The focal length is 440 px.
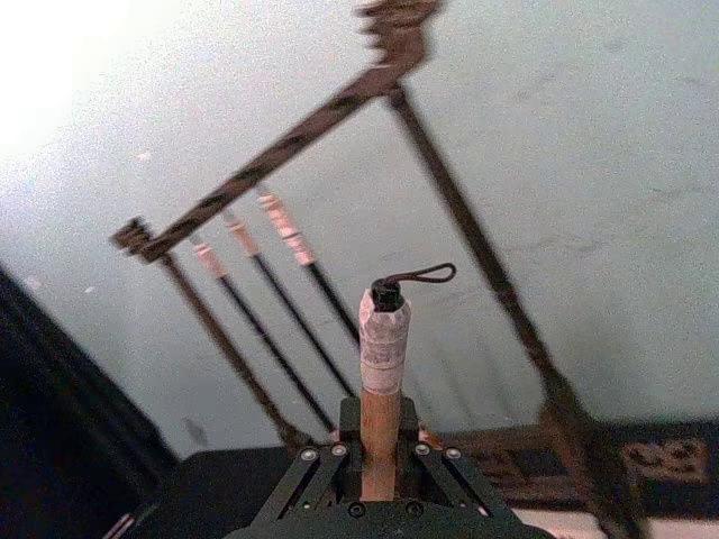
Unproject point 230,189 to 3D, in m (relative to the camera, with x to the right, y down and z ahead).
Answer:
(-0.082, -0.053, 0.288)

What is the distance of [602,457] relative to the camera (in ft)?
0.861

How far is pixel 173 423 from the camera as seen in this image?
0.871 m

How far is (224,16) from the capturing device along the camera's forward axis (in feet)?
1.213

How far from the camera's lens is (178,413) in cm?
83.7

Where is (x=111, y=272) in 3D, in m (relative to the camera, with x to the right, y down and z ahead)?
(-0.378, 0.004, 0.677)

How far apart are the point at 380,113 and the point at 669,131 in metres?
0.192

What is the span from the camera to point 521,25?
271 millimetres

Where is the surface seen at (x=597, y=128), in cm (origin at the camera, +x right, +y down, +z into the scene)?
(15.4, -9.1, 28.1)

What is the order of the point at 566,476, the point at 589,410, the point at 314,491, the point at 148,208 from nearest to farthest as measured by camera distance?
the point at 314,491 → the point at 566,476 → the point at 589,410 → the point at 148,208

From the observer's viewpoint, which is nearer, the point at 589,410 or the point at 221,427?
the point at 589,410

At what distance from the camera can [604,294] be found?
335 millimetres

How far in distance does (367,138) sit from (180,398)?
0.643 metres

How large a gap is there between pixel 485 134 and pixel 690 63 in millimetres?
119

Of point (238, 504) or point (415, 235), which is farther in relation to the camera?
point (238, 504)

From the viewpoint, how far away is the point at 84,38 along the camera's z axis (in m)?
0.456

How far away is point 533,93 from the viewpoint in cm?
28.7

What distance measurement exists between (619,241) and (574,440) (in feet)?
0.469

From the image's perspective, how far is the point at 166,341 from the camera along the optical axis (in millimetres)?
710

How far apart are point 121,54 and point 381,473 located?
48.0 centimetres

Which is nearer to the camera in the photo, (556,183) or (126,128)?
(556,183)

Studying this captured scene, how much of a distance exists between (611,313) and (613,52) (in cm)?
18.8

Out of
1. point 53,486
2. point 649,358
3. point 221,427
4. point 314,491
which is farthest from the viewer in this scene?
point 53,486
